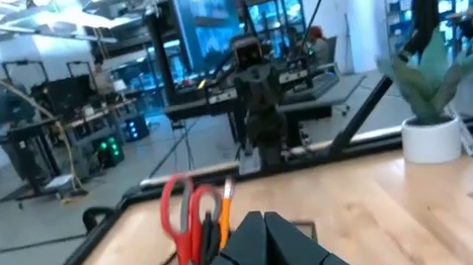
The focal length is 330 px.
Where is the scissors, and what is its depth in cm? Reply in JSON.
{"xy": [185, 237], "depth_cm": 32.3}
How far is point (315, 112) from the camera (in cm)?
113.4
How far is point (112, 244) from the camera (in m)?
0.60
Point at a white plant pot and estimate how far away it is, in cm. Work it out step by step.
Location: (431, 142)
Edges: (431, 125), (431, 163)
Apparent size = 163 - 125 = 38 px
Physical size ~ 7.1 cm
Distance = focal length * physical size / apparent size = 330 * 7.1 / 38 = 61.7 cm
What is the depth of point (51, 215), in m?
3.38
